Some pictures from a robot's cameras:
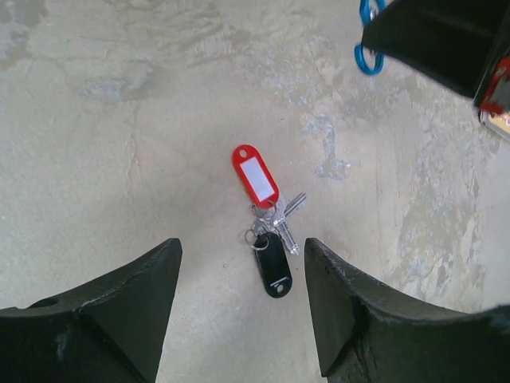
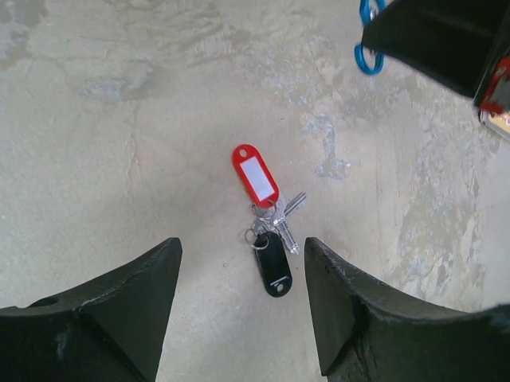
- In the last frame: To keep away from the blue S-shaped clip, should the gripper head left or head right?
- left
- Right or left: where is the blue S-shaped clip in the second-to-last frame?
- right
